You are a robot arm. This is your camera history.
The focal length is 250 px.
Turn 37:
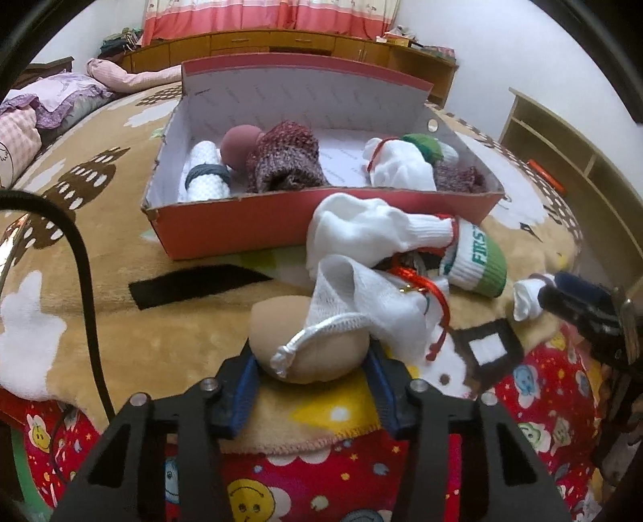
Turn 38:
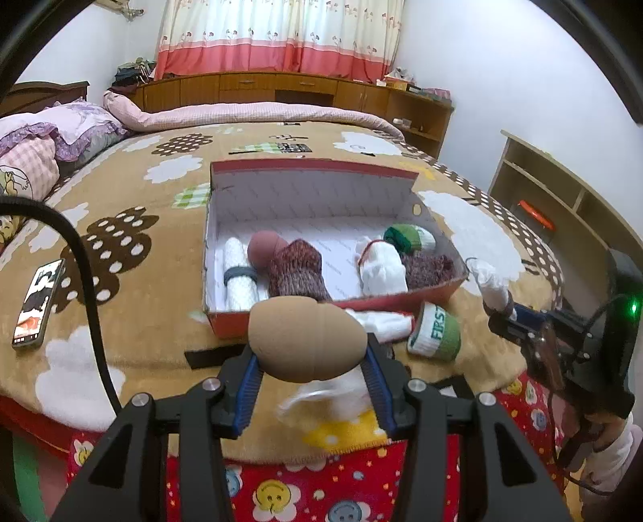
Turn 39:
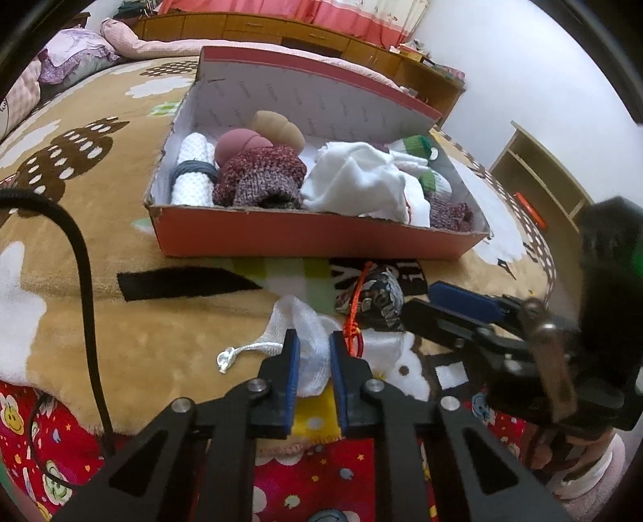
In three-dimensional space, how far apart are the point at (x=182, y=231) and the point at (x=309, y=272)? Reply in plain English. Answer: The distance from the point at (x=182, y=231) to the point at (x=309, y=272) is 8.6 centimeters.
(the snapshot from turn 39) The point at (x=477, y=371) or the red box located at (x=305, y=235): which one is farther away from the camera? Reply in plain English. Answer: When the point at (x=477, y=371) and the red box located at (x=305, y=235) are compared by camera distance, the farther is the red box located at (x=305, y=235).
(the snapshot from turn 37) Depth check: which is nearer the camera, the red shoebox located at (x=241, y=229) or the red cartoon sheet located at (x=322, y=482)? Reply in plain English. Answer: Between the red shoebox located at (x=241, y=229) and the red cartoon sheet located at (x=322, y=482), the one more in the foreground is the red cartoon sheet.
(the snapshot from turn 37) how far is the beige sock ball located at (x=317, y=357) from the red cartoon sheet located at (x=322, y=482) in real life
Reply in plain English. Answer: Between the red cartoon sheet located at (x=322, y=482) and the beige sock ball located at (x=317, y=357), the distance is 7.0 centimeters.
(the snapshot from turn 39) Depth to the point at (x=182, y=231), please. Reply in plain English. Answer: The z-distance from the camera to the point at (x=182, y=231) is 11.5 centimeters.
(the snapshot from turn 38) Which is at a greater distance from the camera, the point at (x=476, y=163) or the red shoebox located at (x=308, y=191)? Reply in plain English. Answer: When the point at (x=476, y=163) and the red shoebox located at (x=308, y=191) are compared by camera distance, the farther is the point at (x=476, y=163).
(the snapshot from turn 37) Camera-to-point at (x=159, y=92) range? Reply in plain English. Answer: The z-distance from the camera to the point at (x=159, y=92) is 55.5 centimeters.
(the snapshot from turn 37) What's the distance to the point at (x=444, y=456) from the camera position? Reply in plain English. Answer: Measured from the camera, the point at (x=444, y=456) is 4.4 centimeters away.
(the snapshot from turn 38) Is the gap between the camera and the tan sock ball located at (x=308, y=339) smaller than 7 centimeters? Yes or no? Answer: No
